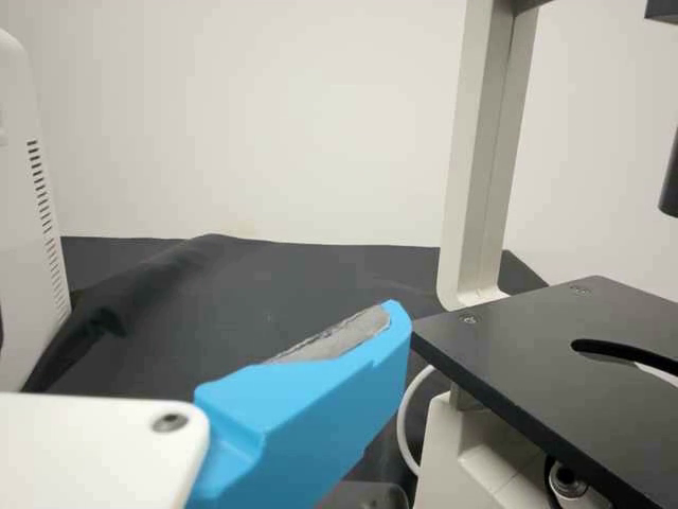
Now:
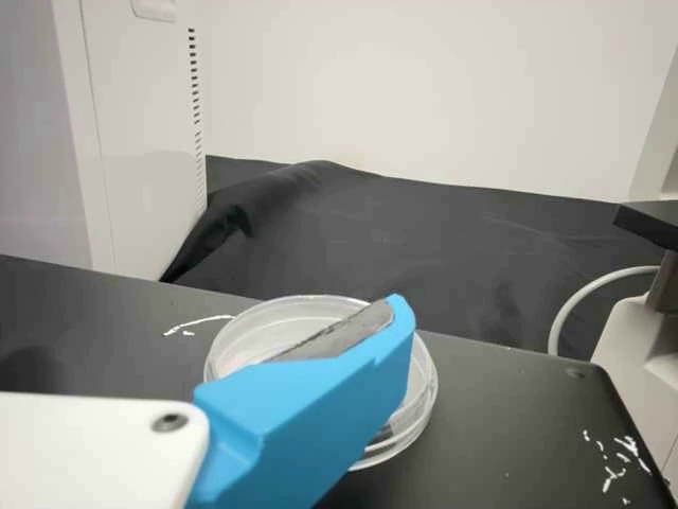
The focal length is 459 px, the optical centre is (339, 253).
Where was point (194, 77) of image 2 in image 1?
[40, 188]
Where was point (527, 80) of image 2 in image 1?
[394, 147]
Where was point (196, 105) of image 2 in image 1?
[45, 214]
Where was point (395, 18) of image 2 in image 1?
[268, 97]
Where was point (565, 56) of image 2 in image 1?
[424, 125]
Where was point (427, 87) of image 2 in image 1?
[306, 158]
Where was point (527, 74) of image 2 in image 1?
[394, 142]
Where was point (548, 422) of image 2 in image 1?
out of view
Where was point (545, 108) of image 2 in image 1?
[414, 171]
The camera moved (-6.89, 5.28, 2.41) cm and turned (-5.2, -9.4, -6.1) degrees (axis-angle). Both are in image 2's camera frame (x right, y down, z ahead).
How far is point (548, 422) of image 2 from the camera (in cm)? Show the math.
Match in image 1: out of view, so can't triangulate
Depth by eye ≈ 19.3 cm
